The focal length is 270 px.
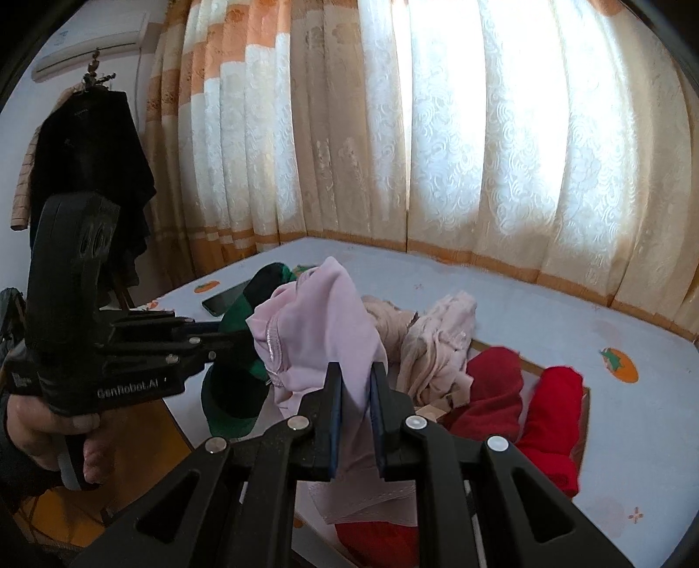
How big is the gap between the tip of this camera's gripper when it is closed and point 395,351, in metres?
0.148

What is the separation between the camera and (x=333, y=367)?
110 millimetres

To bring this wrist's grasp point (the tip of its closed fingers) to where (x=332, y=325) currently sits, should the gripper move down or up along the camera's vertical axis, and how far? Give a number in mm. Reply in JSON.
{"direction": "up", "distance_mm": 26}

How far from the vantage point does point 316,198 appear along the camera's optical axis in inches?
27.36

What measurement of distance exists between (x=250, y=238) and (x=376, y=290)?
1.991 feet

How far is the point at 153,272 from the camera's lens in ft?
4.125

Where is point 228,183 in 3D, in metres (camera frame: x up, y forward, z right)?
(0.403, 0.791, -0.431)

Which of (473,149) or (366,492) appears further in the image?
(473,149)

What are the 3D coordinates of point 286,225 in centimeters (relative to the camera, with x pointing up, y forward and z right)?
(23.4, 79.8, -20.7)

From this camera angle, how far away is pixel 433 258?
0.580 meters

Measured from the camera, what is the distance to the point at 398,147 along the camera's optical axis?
1.607 ft

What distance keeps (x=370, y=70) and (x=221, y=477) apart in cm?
65.5

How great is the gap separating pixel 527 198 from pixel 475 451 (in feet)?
1.608

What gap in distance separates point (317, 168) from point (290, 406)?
25.42 inches

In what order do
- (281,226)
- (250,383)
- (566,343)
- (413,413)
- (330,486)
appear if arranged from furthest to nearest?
(281,226) → (566,343) → (250,383) → (330,486) → (413,413)

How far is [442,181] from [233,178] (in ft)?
2.207

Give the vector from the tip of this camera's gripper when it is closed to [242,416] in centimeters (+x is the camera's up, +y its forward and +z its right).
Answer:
(-4.5, 3.8, -8.0)

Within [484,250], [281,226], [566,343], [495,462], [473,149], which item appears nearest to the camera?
[495,462]

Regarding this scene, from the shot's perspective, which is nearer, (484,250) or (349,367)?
(349,367)

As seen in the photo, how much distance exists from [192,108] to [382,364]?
4.280ft

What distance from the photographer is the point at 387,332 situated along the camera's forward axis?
0.258m

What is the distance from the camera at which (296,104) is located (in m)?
0.549

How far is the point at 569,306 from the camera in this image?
14.86 inches

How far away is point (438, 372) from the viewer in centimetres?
21.7

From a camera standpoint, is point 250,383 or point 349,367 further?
point 250,383

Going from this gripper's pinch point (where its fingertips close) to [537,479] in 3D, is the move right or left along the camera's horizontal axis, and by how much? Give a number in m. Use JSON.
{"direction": "right", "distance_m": 0.047}

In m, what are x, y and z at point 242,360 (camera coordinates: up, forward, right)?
(-0.037, 0.155, -0.069)
